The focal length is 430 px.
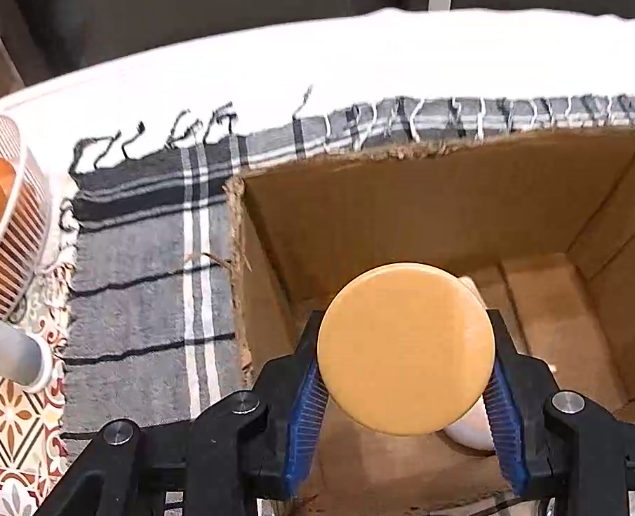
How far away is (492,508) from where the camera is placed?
237 millimetres

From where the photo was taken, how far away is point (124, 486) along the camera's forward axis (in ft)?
0.209

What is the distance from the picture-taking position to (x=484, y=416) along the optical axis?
9.24 inches

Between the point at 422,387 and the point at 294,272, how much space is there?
181 millimetres

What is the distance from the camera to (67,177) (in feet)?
1.329

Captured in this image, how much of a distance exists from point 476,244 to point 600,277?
10.5 centimetres

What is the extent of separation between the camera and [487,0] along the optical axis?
50.6cm

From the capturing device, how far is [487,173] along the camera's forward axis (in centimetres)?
20.0

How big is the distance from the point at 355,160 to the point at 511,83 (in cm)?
32.7

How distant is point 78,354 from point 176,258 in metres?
0.121

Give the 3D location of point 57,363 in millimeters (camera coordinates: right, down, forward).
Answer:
(-224, 92, 311)

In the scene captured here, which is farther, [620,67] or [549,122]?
[620,67]

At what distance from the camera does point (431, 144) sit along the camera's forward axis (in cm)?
18.6

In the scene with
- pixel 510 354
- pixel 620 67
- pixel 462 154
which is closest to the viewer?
pixel 510 354

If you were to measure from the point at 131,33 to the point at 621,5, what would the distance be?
764mm

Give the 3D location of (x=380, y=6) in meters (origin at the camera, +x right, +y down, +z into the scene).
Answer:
(0.221, -1.015, 1.526)

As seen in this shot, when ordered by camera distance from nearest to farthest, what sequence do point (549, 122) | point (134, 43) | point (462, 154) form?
point (462, 154) < point (549, 122) < point (134, 43)

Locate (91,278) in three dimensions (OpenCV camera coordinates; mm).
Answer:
(-202, 22, 346)

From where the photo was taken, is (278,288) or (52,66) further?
(52,66)

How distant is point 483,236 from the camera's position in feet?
0.858

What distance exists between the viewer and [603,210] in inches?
9.76

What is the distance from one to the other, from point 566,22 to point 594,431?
2.009ft
